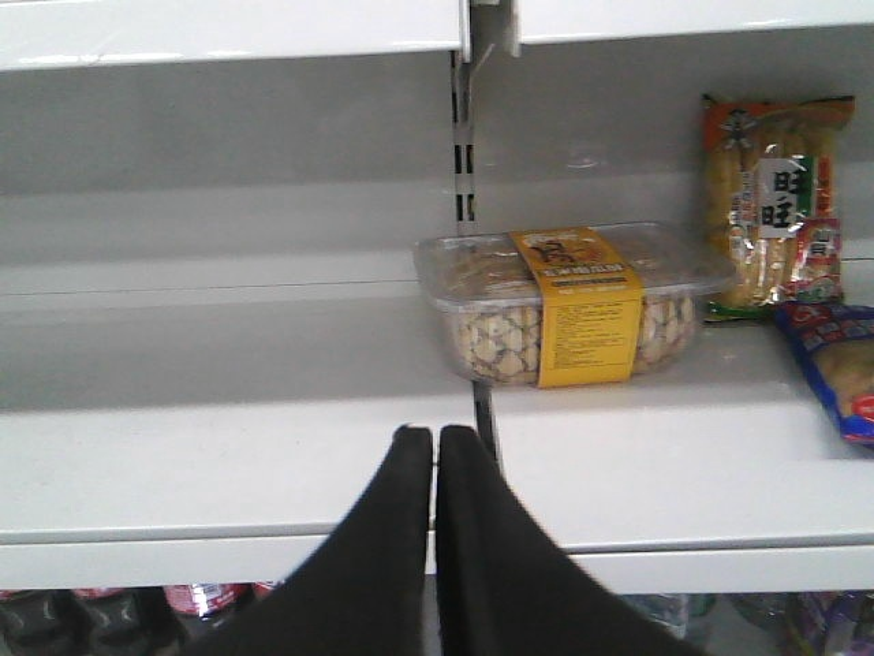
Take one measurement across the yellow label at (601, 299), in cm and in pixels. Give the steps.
Real span: about 7.2 cm
Edge pixels: (544, 310), (642, 292)
Span in the image = sqrt((642 - 544)^2 + (310 - 292)^2) = 100 px
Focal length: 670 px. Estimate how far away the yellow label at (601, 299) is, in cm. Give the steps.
Distance = focal length * real span / span in the image = 670 * 7.2 / 100 = 48.2 cm
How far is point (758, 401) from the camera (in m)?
0.51
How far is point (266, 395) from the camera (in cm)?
56.6
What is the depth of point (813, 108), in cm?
61.5
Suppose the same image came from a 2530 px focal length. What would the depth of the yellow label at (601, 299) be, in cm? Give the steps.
Distance = focal length * real span / span in the image = 2530 * 7.2 / 100 = 182.2 cm
